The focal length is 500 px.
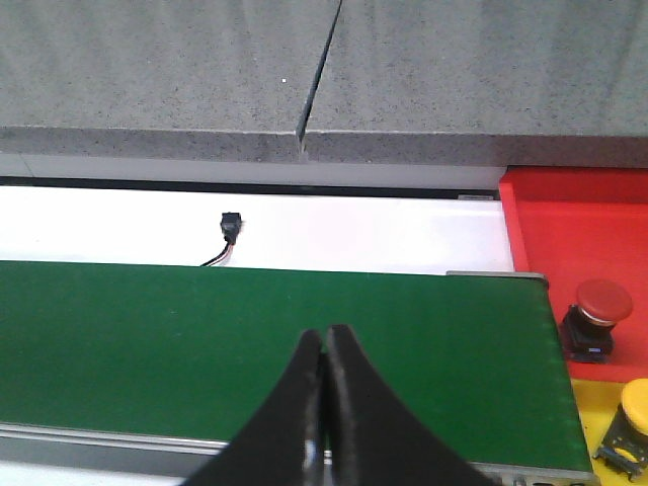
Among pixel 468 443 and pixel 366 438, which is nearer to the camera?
pixel 366 438

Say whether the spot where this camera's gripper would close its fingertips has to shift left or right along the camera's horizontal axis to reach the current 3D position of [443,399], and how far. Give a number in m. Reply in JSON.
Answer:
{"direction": "right", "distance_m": 0.079}

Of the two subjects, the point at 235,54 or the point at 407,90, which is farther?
the point at 235,54

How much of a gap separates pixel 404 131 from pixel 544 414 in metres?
0.30

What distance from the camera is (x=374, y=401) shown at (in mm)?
80

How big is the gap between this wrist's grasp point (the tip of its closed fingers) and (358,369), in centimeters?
2.7

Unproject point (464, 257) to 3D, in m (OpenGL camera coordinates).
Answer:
(0.146, -0.027, -0.510)

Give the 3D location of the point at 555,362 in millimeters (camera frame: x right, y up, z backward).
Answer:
(162, -91, -347)

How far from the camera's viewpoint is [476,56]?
0.61m

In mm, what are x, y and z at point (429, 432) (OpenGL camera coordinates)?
(15, -28, -70)

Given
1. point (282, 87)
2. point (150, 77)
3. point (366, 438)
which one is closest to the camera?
point (366, 438)

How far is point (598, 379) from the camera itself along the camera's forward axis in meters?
0.38

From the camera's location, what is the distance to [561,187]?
540 mm

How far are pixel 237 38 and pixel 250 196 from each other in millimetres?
249

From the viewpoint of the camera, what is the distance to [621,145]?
48.6cm

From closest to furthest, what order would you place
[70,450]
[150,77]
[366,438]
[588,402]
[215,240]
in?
[366,438], [70,450], [588,402], [215,240], [150,77]

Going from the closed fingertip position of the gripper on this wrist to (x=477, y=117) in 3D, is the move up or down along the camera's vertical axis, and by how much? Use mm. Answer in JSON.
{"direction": "up", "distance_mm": 149}

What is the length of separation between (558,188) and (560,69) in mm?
145

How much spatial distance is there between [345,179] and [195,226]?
0.18 m

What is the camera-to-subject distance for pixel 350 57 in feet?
2.09

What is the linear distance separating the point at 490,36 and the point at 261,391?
21.15 inches

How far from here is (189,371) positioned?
0.36 m

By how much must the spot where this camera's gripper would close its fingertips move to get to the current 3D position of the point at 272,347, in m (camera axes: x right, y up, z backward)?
(-0.039, -0.055, -0.255)

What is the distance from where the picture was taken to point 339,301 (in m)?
0.40

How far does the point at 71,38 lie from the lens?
2.430 feet

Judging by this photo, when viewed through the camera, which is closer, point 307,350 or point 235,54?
point 307,350

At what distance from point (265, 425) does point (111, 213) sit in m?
0.58
